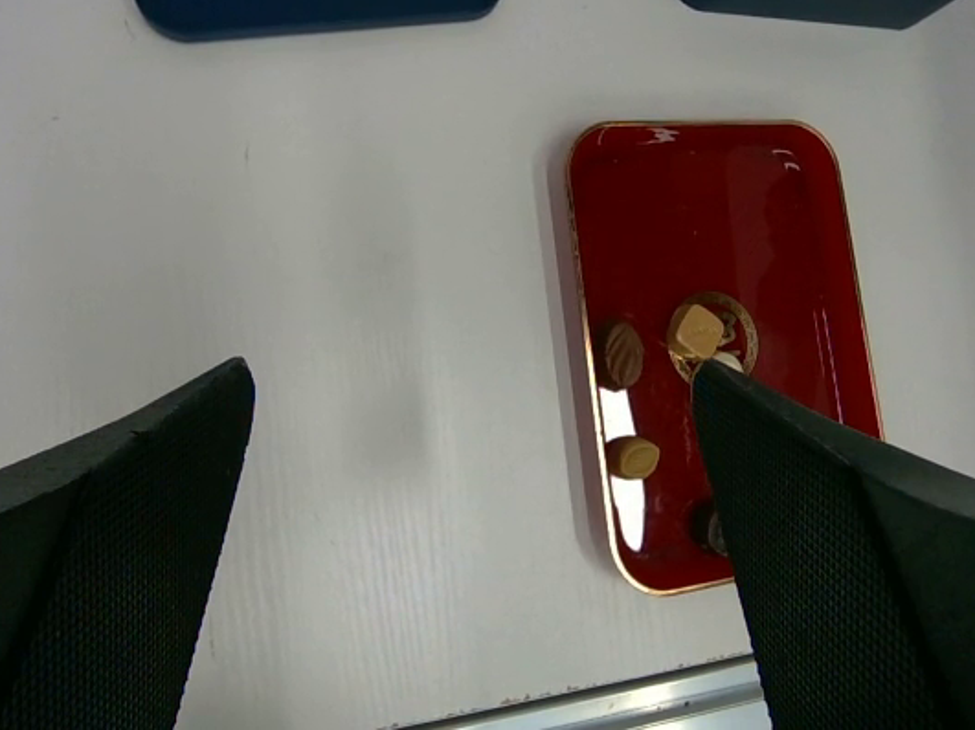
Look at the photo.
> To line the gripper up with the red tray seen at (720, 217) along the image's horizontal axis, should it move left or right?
Right.
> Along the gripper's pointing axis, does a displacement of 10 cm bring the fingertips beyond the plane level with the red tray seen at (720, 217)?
No.
